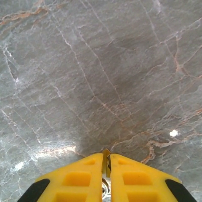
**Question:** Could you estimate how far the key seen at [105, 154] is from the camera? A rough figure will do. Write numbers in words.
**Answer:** Four inches

